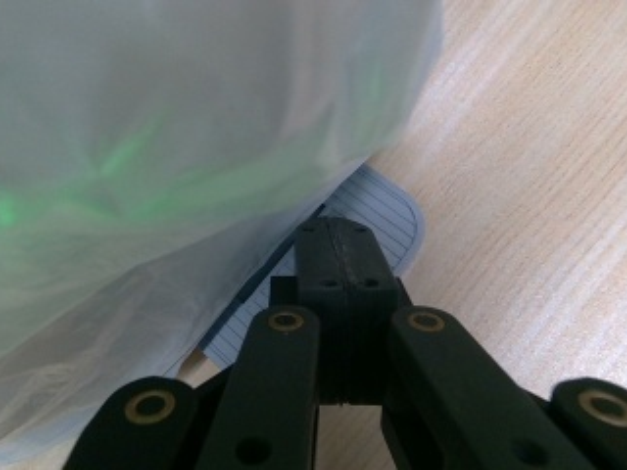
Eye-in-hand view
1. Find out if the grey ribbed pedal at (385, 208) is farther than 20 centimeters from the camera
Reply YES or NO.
NO
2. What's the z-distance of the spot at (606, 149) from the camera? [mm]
approximately 120 millimeters
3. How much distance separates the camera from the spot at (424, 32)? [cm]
approximately 13.2 centimeters
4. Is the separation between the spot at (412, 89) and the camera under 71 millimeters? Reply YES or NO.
NO
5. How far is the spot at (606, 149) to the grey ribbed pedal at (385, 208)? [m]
approximately 0.064 meters
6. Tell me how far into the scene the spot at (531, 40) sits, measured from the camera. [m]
approximately 0.137 meters
